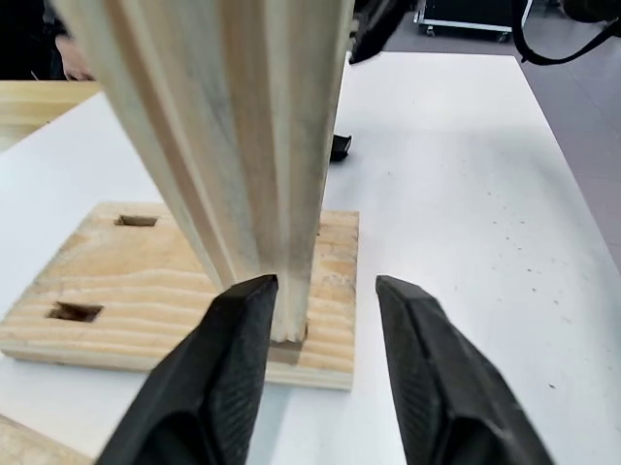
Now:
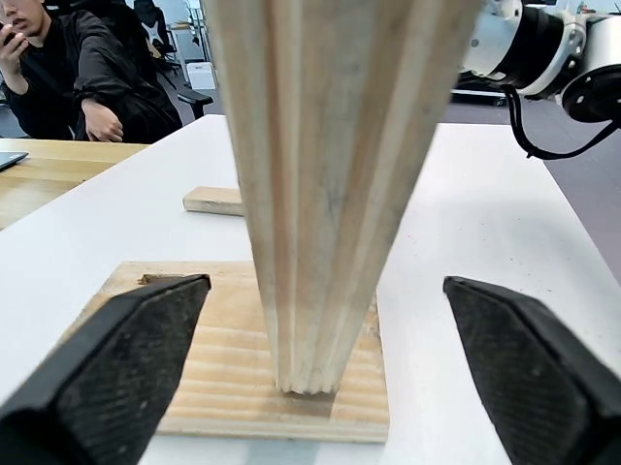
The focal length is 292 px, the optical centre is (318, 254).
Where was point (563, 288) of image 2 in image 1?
[541, 223]
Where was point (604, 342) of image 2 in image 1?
[575, 273]
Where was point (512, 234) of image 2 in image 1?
[498, 173]
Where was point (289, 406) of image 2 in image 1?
hidden
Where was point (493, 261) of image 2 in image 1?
[475, 198]
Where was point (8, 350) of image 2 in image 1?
out of view
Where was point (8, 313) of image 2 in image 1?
out of view
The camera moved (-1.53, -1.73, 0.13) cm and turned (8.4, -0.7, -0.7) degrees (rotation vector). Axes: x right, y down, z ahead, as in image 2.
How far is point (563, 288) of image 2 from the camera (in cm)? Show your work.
In image 1: (541, 223)
Lens distortion: small
With the camera's turn undone = (541, 223) rotated by (-8.4, 0.7, 0.7) degrees = (546, 269)
Shift in y = 269 − 288 = -19 px
Pixels from centre = 269 − 254 = 15 px
Depth = (focal length × move down − pixels from centre × move ahead) ÷ shift = (292 × (-1.73) − 15 × 0.13) ÷ (-19) = (-505.16 − 1.95) ÷ (-19) = -507.11 ÷ (-19) = 26.7 cm
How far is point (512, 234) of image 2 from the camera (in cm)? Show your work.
In image 1: (498, 173)
Lens distortion: small
With the camera's turn undone = (498, 173) rotated by (-8.4, 0.7, 0.7) degrees = (498, 219)
Shift in y = 219 − 234 = -15 px
Pixels from centre = 219 − 254 = -35 px
Depth = (focal length × move down − pixels from centre × move ahead) ÷ shift = (292 × (-1.73) − (-35) × 0.13) ÷ (-15) = (-505.16 − (-4.55)) ÷ (-15) = -500.61 ÷ (-15) = 33.4 cm
